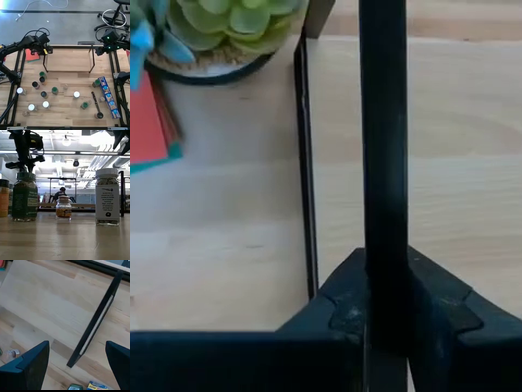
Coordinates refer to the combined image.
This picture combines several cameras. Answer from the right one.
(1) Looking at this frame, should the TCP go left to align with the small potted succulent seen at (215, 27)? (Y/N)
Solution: Y
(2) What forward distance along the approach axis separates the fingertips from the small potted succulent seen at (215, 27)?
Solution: 8 centimeters more.
